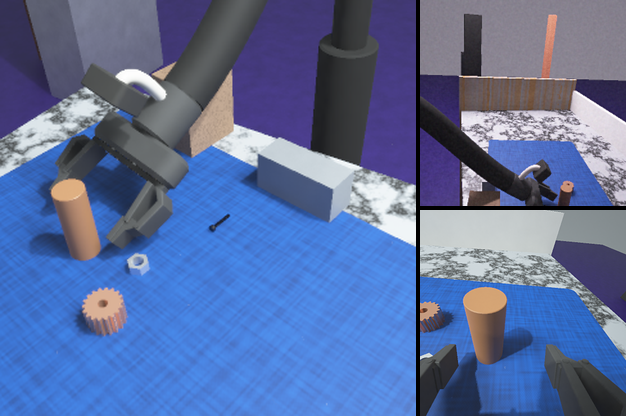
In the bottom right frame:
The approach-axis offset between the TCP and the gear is 0.033 m.
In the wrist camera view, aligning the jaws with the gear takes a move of 0.093 m to the left and 0.029 m up.
